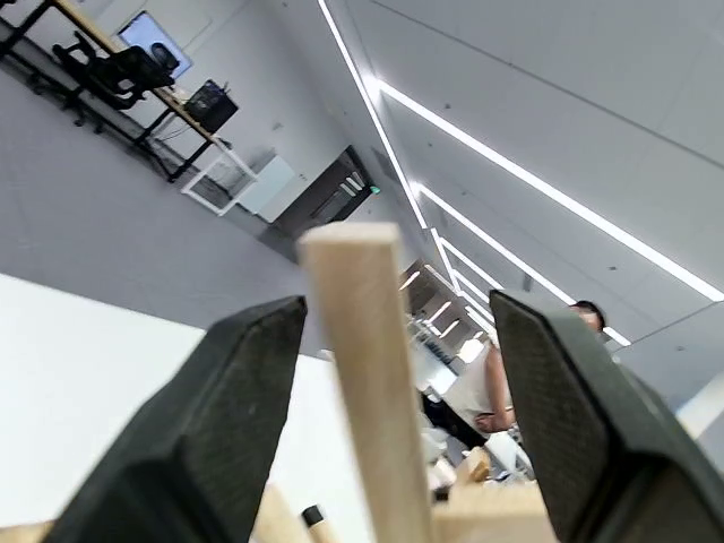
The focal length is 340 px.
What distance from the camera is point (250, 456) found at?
6.9cm

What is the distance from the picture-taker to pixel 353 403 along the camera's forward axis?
10.7 cm

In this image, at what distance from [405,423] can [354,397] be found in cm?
2.0

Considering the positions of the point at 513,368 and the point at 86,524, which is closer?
the point at 86,524

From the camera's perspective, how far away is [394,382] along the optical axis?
0.106 metres

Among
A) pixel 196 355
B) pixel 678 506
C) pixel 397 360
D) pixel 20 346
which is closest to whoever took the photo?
pixel 678 506

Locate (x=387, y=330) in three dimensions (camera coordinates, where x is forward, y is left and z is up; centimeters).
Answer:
(9.4, -0.4, -1.1)

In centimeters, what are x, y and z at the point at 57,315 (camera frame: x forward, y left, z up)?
(34.1, 31.7, -2.6)

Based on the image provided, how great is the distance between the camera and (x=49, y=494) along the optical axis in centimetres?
24.0

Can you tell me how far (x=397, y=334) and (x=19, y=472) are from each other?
1.033 feet

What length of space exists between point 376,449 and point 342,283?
61 millimetres

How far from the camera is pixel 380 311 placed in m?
0.092

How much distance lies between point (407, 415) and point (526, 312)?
0.055m

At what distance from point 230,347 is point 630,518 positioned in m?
0.071

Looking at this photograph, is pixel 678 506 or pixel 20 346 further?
pixel 20 346

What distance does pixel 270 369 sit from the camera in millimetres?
78

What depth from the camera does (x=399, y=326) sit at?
0.094 metres

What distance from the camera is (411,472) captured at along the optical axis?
0.389 ft

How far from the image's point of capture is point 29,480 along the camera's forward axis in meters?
0.236

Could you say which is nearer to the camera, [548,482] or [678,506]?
[678,506]

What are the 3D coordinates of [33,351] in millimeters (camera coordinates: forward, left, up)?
(302, 304, -55)

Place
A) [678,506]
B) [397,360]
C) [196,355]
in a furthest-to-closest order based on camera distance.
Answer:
[397,360] > [196,355] > [678,506]
